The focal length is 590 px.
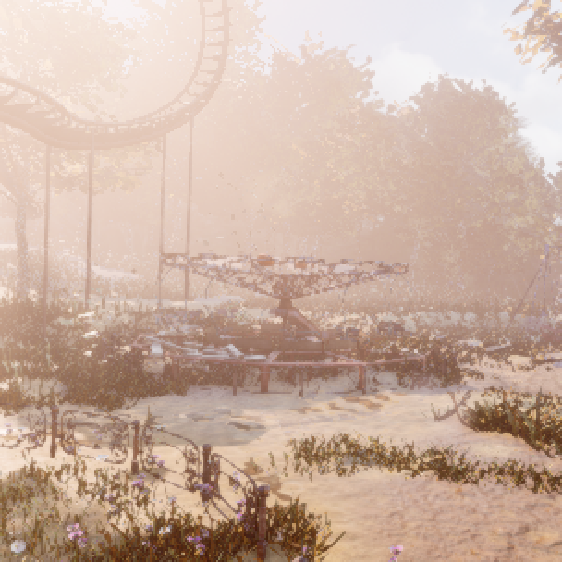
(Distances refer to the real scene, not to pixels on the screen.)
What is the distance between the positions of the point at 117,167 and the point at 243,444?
120 ft

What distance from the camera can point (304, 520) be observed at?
26.4ft

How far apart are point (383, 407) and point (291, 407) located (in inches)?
104

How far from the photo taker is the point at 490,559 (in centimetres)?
747

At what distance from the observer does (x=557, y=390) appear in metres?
18.9

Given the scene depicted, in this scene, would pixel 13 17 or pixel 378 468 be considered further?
pixel 13 17

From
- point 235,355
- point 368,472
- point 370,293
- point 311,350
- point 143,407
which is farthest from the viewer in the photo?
point 370,293

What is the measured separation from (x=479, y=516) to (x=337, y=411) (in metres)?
7.41

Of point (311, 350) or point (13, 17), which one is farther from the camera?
point (13, 17)

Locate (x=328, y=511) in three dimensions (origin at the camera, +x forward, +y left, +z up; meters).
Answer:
(9.14, -0.78, -3.59)

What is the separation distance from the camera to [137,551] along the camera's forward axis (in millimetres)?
7619

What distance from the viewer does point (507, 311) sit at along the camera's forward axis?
4431 cm

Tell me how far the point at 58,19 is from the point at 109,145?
387 inches

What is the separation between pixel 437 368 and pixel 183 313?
11847 millimetres

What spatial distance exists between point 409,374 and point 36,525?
47.3 ft

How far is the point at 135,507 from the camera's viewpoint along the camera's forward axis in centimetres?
938

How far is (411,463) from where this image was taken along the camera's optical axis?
37.4ft

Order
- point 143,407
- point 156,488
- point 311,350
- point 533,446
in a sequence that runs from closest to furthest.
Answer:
point 156,488, point 533,446, point 143,407, point 311,350

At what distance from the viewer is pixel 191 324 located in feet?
102

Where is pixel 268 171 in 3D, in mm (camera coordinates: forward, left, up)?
(79543, 1129, 14561)

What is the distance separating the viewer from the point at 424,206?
73286 mm

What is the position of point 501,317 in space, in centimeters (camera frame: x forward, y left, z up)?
(4490, -1756, -289)

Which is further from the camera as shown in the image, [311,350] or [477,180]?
[477,180]
